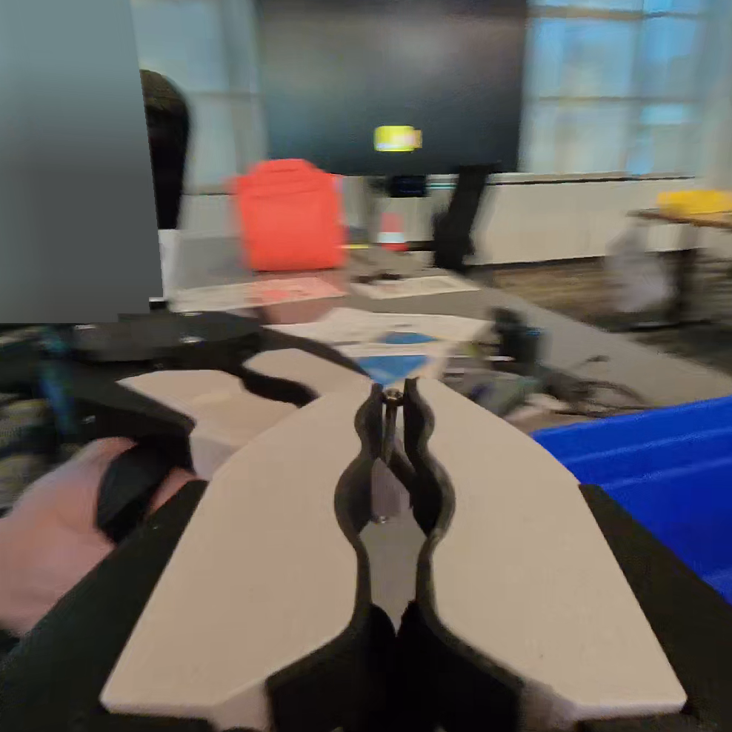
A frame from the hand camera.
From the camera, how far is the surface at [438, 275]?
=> The camera is 173 cm from the surface at [438, 275].
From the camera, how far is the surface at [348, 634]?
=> The camera is 7 cm from the surface at [348, 634].
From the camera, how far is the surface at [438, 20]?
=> The camera is 361 cm from the surface at [438, 20].
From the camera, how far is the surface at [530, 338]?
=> The camera is 94 cm from the surface at [530, 338].
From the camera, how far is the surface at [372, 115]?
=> The camera is 366 cm from the surface at [372, 115].
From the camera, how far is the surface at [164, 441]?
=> The camera is 16 cm from the surface at [164, 441].
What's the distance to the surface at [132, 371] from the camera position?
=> It's 18 cm away.
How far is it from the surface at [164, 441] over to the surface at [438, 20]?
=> Around 400 cm.
